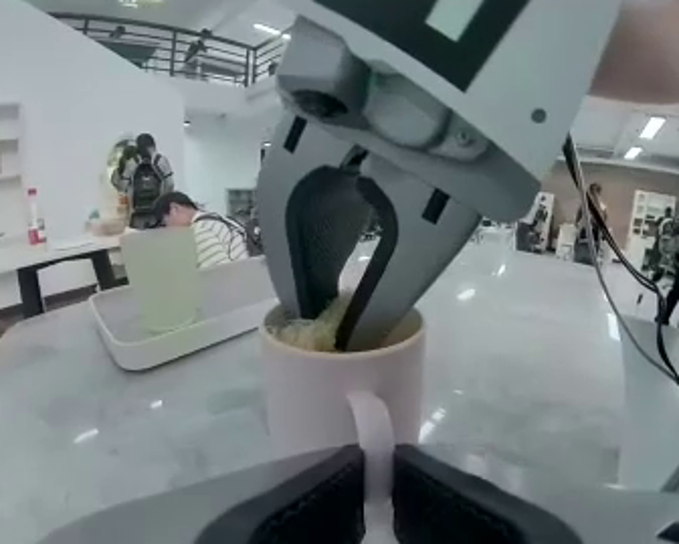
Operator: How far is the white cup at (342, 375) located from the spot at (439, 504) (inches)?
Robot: 2.3 in
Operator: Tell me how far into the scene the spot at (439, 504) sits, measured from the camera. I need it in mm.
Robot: 55 mm
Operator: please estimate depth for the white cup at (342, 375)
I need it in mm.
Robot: 106 mm
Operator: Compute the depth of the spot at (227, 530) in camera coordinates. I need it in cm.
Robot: 4.2 cm
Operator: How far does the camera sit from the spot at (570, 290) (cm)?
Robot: 49.7 cm
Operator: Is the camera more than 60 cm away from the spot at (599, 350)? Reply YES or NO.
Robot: NO
